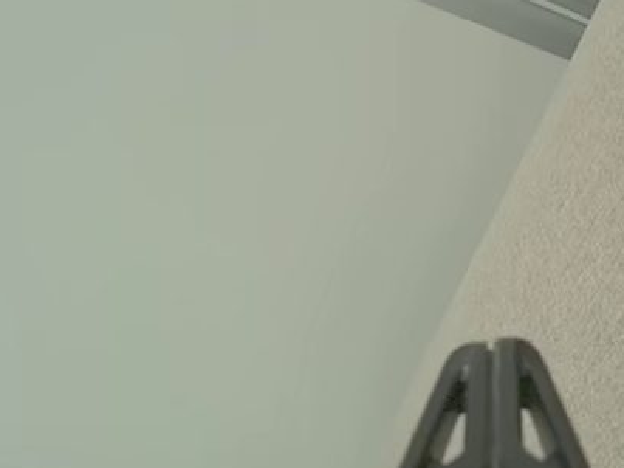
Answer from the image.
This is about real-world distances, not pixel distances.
<question>What's the length of the vector from pixel (73, 2) to pixel (84, 93)?</question>
<answer>3.4 inches</answer>
<question>whats closer to the camera pixel (435, 8) or pixel (68, 442)</question>
<answer>Pixel (435, 8)</answer>
<question>So how far away from us is pixel (110, 281) in this picture?</question>
<answer>36.5 inches</answer>
<question>Report the depth value at pixel (84, 93).</question>
<answer>31.9 inches</answer>
